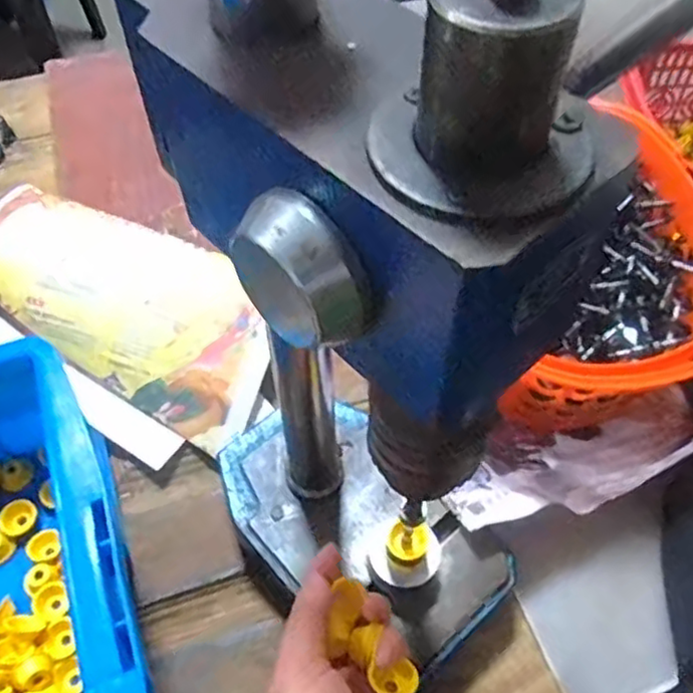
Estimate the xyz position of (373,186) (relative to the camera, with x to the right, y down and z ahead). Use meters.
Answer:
(0.006, -0.038, 0.163)

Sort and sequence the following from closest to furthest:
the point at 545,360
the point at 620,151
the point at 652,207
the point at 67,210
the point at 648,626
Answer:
the point at 620,151 < the point at 545,360 < the point at 648,626 < the point at 652,207 < the point at 67,210

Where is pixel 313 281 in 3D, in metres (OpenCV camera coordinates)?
(-0.009, -0.017, 0.179)

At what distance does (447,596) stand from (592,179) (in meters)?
0.323

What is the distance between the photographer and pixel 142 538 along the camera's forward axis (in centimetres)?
49.2

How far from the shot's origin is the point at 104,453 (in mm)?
518

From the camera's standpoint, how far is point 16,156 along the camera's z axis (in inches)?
28.63

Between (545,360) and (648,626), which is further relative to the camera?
(648,626)

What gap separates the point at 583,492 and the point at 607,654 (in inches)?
4.05

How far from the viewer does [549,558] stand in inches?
18.77

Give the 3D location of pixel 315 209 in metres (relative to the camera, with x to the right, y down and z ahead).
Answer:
(-0.008, -0.036, 0.179)

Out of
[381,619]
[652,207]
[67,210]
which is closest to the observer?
[381,619]

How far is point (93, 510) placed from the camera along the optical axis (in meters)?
0.379

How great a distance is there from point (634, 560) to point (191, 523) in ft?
1.028

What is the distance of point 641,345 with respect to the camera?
45.0cm

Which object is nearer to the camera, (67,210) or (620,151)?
(620,151)

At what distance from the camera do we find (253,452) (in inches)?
18.73

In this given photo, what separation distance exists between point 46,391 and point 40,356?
0.023m

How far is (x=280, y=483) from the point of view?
1.510 ft

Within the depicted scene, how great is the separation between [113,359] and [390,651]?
0.316 m

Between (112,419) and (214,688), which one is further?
(112,419)

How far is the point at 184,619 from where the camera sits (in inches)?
18.15

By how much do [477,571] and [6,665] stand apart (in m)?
0.292
